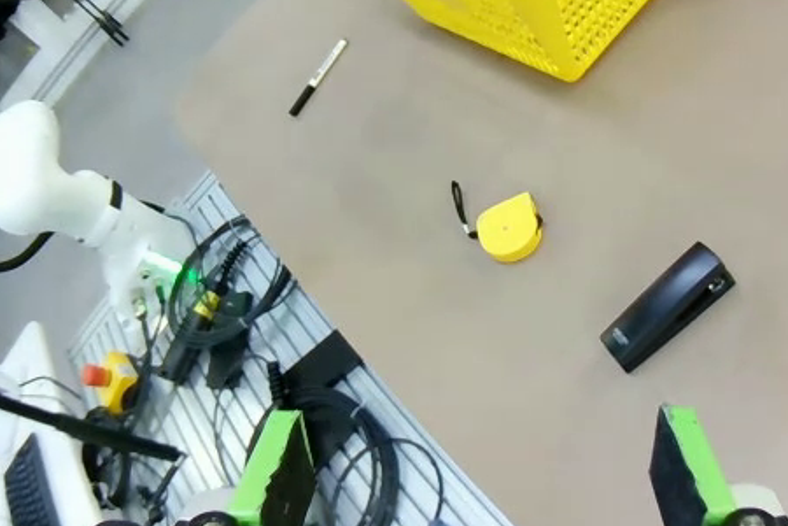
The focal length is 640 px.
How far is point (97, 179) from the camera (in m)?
0.882
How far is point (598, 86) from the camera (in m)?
0.657
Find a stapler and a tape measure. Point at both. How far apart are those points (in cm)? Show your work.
Stapler: pixel (696, 279), depth ~ 46.7 cm
Tape measure: pixel (510, 227), depth ~ 59.3 cm
Difference across the image ~ 14.2 cm
Depth difference = 59.3 - 46.7 = 12.6 cm
Total distance = sqrt(difference across the image**2 + depth difference**2) = sqrt(14.2**2 + 12.6**2) = 19.0 cm
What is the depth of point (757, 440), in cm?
43.4
